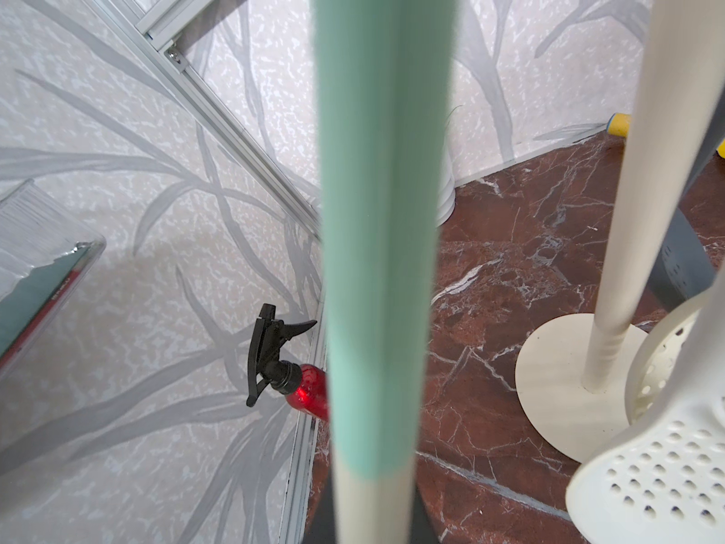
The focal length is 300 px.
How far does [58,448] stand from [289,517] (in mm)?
280

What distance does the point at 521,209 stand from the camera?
17.22 inches

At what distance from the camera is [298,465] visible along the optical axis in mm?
451

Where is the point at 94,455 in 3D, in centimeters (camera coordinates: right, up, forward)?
(-24.8, -15.9, 29.6)

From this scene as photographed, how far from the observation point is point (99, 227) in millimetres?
342

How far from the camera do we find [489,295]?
0.396 m

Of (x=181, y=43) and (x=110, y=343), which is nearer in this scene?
(x=110, y=343)

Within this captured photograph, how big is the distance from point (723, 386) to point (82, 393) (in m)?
0.443

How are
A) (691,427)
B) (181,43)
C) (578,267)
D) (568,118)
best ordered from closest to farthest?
(691,427) → (578,267) → (181,43) → (568,118)

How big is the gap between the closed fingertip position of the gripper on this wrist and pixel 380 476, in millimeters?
61

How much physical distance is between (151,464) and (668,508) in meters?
0.424

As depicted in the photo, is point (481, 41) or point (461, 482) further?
point (481, 41)

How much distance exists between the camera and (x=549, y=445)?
28.6 centimetres

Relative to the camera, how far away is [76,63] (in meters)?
0.358

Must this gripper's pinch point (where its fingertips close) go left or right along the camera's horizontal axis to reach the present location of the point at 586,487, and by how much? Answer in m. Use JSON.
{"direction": "right", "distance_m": 0.116}

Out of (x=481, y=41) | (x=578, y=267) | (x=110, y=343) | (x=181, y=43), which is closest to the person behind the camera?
(x=110, y=343)

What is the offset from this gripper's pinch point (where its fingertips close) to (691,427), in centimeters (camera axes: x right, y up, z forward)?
(13.3, -1.1, 2.6)

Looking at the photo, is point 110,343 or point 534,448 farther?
point 110,343

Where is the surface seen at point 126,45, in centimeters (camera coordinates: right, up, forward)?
(-30.3, 27.3, 40.7)

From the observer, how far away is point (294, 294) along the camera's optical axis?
58.1 cm

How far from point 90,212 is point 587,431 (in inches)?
21.19

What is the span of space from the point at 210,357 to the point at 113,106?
1.020 ft

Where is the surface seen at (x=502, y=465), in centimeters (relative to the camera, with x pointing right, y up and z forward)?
(14.1, -18.1, 29.9)

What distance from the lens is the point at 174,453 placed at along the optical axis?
0.354 m

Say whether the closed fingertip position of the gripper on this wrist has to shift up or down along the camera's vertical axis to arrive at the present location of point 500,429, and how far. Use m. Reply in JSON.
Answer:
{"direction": "down", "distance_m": 0.105}

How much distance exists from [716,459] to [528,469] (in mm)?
194

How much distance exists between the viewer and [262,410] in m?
0.462
